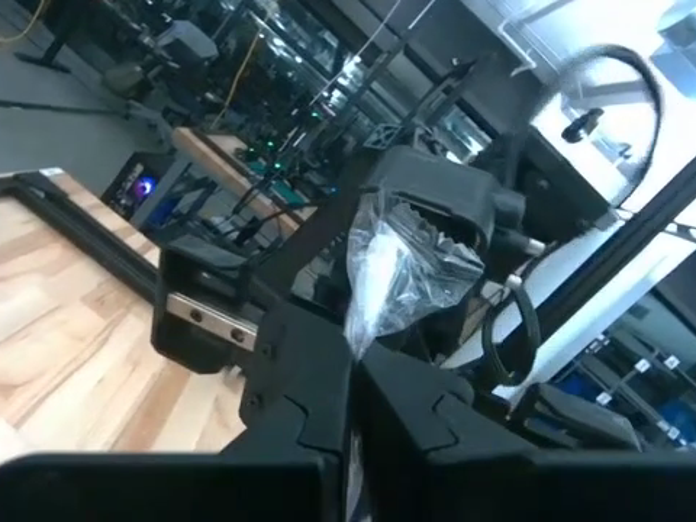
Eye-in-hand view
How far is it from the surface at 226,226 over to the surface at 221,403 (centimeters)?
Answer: 267 cm.
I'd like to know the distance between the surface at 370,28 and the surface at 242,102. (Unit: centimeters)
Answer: 140 cm.
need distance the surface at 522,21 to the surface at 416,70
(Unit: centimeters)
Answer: 97 cm.
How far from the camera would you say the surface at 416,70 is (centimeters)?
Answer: 459 cm.
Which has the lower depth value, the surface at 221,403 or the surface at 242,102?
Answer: The surface at 221,403.
